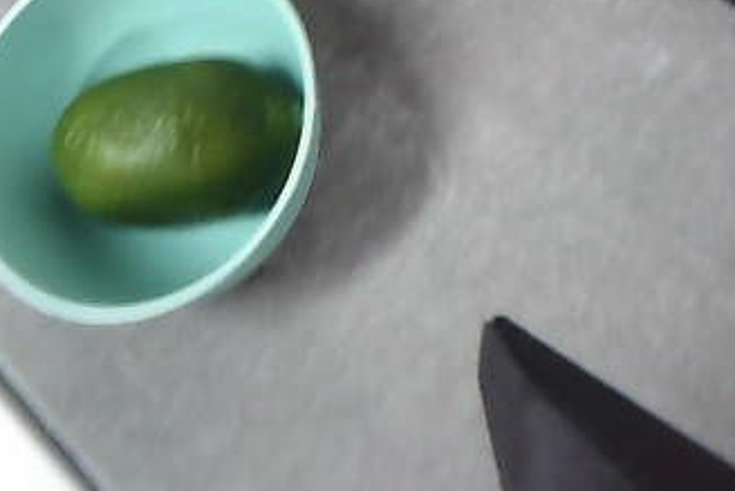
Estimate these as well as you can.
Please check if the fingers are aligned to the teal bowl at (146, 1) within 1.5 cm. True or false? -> false
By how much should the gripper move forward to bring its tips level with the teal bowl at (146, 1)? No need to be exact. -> 23 cm
